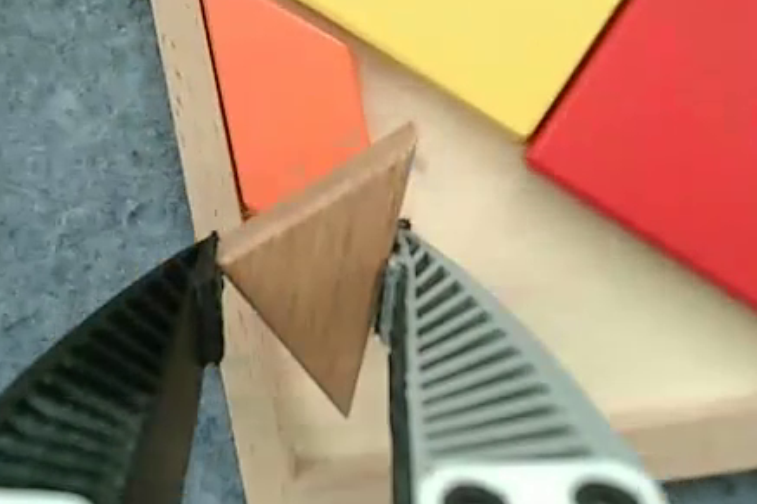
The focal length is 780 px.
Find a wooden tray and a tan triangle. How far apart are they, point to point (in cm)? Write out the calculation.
Wooden tray: at (705, 385), depth ≈ 13.9 cm
Tan triangle: at (305, 260), depth ≈ 11.5 cm
Gap across the image ≈ 7.6 cm
Depth gap = 13.9 - 11.5 = 2.4 cm
Distance = √(gap across the image² + depth gap²) = √(7.6² + 2.4²) = 8.0 cm
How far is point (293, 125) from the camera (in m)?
0.147
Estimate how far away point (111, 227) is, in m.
0.160
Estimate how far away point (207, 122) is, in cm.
14.9
